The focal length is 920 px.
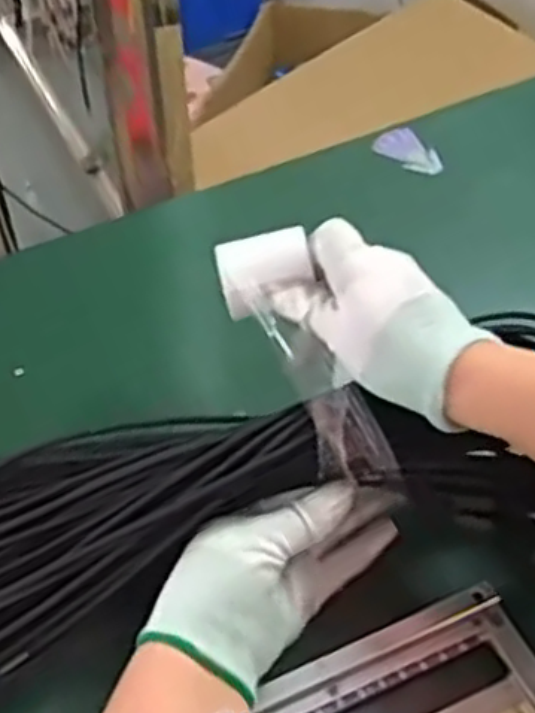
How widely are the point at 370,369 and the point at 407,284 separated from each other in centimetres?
4.7

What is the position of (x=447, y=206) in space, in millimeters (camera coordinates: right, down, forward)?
(147, -125, 769)

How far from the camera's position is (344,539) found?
1.769 ft

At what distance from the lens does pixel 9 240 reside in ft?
3.597

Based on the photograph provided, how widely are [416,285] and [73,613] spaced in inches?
9.51

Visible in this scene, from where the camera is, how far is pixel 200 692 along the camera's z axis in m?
0.434

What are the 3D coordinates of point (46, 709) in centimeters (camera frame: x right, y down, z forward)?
(-11.7, 18.4, 49.7)

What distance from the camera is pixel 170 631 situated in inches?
17.48

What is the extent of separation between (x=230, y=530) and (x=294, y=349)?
0.338ft

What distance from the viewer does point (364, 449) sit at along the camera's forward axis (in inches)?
19.50

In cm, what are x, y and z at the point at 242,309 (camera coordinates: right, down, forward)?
(-1.5, -2.7, 51.6)

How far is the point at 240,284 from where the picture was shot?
513mm

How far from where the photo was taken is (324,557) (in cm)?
53.2

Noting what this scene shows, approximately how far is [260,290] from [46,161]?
156.7 centimetres

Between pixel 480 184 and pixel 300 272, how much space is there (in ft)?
1.026

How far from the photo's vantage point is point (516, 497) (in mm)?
476

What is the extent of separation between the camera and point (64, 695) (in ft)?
1.647
